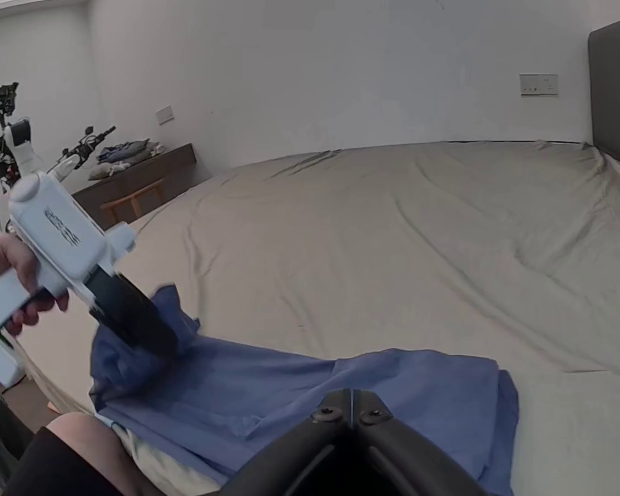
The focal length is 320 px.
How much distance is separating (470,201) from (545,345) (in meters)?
0.452

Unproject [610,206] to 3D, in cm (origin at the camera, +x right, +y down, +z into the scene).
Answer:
(64.9, -10.2, 47.2)

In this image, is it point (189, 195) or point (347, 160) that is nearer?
point (347, 160)

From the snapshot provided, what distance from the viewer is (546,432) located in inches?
7.42

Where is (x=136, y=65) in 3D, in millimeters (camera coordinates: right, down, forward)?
(-1282, -1297, 1829)

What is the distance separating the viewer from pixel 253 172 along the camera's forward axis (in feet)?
5.192

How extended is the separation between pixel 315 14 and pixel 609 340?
1.635 m

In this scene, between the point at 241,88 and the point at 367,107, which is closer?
the point at 367,107

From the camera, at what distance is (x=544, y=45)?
886 millimetres

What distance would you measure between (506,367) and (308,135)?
152.2cm

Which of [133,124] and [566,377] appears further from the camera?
[133,124]

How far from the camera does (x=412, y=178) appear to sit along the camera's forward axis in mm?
893

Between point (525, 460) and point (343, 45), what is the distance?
1583mm

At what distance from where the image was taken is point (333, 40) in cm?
129.4

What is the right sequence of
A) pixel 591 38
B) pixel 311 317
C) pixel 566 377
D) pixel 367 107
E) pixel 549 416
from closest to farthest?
pixel 549 416, pixel 566 377, pixel 311 317, pixel 591 38, pixel 367 107

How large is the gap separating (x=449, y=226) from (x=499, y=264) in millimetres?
168

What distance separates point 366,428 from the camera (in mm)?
76

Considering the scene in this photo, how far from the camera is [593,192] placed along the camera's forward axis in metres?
0.549

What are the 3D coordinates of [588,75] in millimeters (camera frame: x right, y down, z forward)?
(1136, -760, 841)

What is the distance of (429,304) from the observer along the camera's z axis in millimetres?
389

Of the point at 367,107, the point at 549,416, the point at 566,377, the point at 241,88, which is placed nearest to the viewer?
the point at 549,416

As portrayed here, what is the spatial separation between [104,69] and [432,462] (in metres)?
2.978

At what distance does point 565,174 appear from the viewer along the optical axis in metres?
0.682
